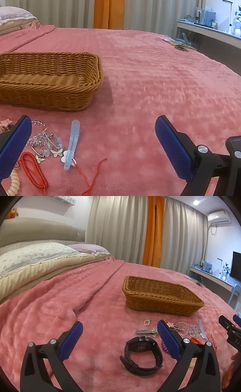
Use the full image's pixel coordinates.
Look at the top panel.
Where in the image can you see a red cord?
[44, 184]

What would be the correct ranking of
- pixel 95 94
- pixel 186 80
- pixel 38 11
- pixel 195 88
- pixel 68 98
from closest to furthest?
pixel 68 98
pixel 95 94
pixel 195 88
pixel 186 80
pixel 38 11

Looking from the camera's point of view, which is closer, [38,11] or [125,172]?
[125,172]

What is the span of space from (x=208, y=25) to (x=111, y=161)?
236.8 cm

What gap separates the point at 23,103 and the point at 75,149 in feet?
0.450

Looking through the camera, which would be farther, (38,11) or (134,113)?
(38,11)

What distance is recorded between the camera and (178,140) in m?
0.084

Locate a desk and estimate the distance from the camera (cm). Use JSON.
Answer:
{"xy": [215, 32], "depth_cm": 126.4}

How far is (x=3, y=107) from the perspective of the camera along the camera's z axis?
22.3 centimetres

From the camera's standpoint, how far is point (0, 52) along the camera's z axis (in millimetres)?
450

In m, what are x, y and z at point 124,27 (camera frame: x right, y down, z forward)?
(0.083, -0.989, 1.969)

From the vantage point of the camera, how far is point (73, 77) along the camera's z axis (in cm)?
35.1

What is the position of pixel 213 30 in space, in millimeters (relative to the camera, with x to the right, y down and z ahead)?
(1044, -656, 1272)

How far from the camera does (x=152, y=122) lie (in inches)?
10.03

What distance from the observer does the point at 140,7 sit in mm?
1840

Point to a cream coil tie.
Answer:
(13,186)

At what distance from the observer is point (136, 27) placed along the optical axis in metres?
1.985

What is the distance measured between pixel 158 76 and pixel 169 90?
7.8 centimetres

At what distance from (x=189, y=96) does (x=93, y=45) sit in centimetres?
52.2

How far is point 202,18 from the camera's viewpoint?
1799mm

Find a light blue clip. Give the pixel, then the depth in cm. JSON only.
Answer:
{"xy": [71, 141], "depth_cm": 19.1}
